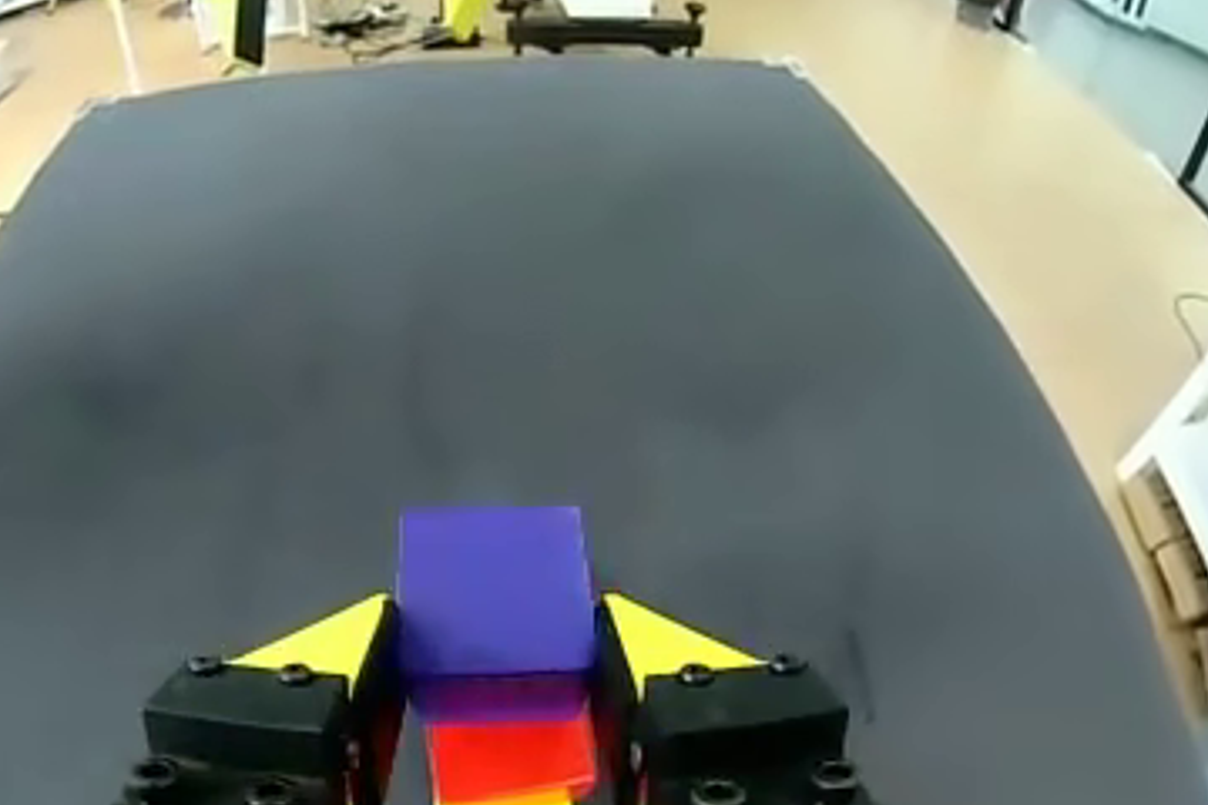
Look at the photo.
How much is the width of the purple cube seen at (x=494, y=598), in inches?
Around 1.1 inches across.
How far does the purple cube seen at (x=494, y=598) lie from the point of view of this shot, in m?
Depth: 0.102 metres.
